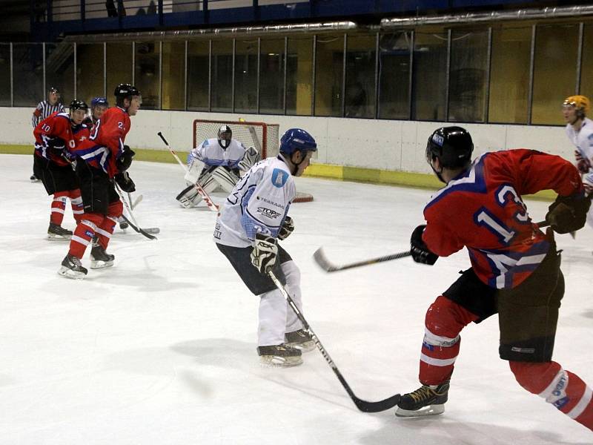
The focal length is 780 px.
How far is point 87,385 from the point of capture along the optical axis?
284 cm

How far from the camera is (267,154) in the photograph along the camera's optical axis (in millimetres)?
9258

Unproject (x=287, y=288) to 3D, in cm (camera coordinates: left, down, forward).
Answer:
(4, 27, 323)

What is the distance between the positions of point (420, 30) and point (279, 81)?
2567 mm

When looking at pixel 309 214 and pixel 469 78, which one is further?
pixel 469 78

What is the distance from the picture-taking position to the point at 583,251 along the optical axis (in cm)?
576

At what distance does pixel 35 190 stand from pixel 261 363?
6.49 m

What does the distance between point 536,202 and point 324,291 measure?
4.89m

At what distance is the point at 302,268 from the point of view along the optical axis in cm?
505

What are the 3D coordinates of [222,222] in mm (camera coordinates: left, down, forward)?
(301, -1, 3154)

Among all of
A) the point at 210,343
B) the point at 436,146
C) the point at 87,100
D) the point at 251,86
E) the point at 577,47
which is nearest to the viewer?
the point at 436,146

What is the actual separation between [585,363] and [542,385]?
1.12 m

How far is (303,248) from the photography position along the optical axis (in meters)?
5.77

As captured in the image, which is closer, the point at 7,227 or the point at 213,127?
the point at 7,227

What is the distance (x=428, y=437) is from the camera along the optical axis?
7.86ft

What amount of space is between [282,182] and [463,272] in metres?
0.79

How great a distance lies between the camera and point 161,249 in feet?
18.5

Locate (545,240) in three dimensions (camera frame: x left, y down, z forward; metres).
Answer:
(-0.71, 0.05, 2.21)

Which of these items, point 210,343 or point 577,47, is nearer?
point 210,343

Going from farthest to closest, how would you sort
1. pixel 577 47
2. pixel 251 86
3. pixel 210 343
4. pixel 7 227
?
pixel 251 86 > pixel 577 47 > pixel 7 227 > pixel 210 343

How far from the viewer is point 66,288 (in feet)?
14.4

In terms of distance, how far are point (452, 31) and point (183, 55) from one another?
5.16 m

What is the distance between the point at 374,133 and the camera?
34.3 feet
